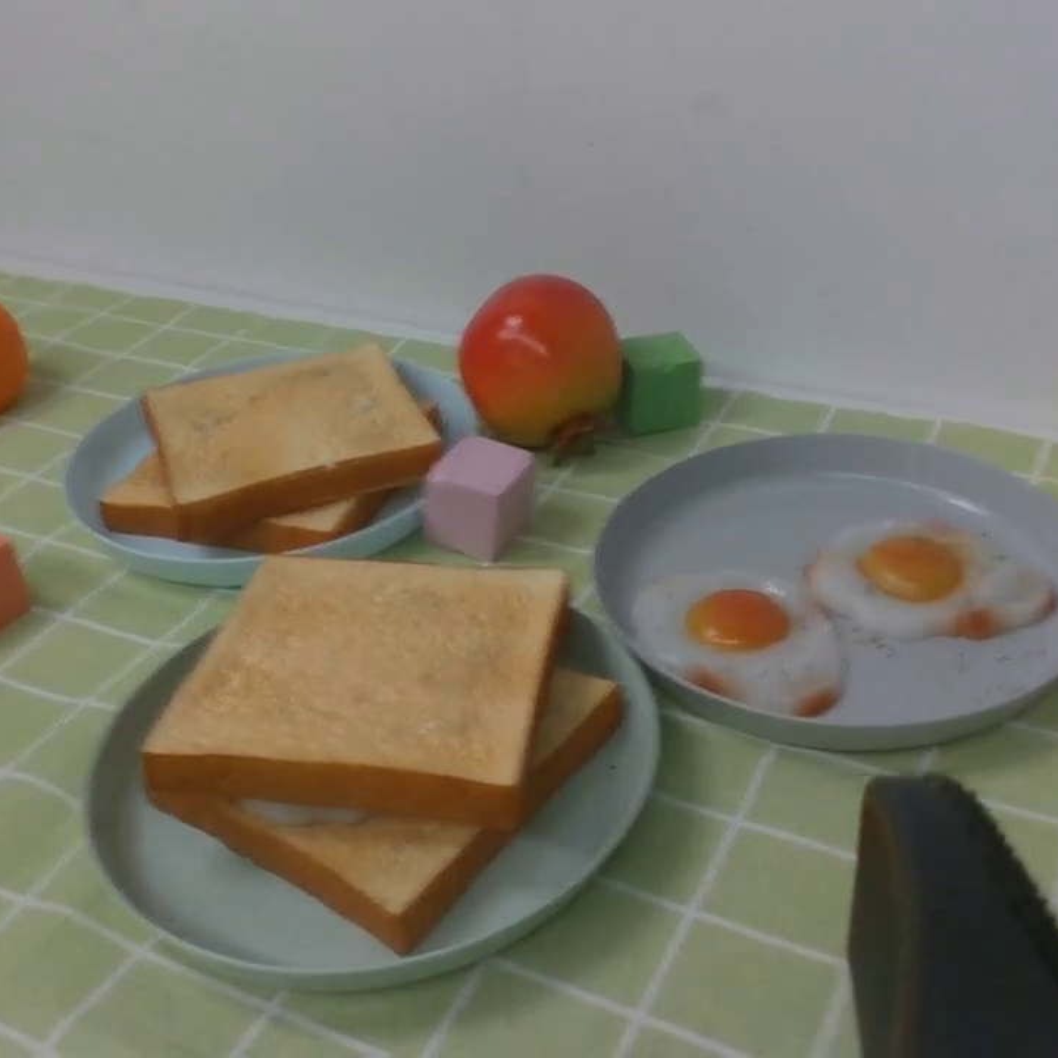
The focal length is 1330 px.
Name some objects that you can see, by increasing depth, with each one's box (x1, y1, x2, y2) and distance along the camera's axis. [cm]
toast bread slice: [151, 669, 623, 955]; 39.8 cm
round gray plate: [87, 611, 660, 992]; 41.5 cm
toast bread slice: [143, 555, 569, 830]; 42.7 cm
fried egg: [632, 572, 843, 717]; 49.1 cm
fried egg: [805, 520, 1058, 641]; 51.4 cm
pink cube: [423, 436, 535, 563]; 54.5 cm
toast bread slice: [141, 342, 444, 539]; 57.5 cm
toast bread slice: [98, 401, 442, 554]; 57.5 cm
red pomegranate: [458, 273, 623, 461]; 58.4 cm
green cube: [616, 332, 702, 436]; 62.7 cm
round gray plate: [63, 351, 478, 586]; 64.7 cm

